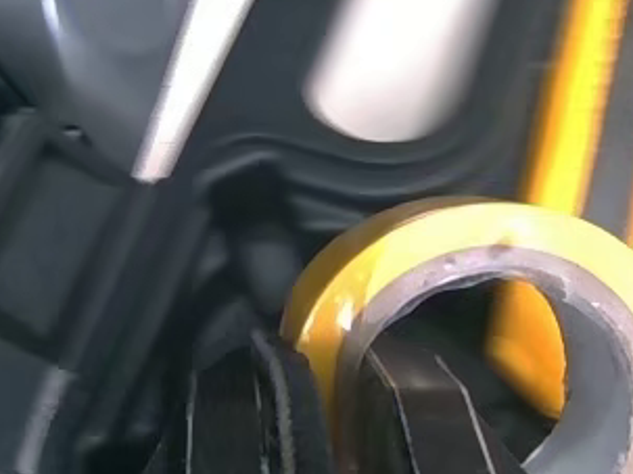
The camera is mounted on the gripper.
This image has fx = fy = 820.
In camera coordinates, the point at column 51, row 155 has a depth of 116 mm.
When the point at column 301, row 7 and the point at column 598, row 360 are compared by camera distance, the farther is the point at column 301, row 7.
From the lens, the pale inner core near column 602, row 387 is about 101 mm away.
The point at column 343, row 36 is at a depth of 158 mm.
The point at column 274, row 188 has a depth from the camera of 138 mm.
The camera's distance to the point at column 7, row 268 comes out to 110 mm.
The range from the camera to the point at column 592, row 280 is 92 mm.
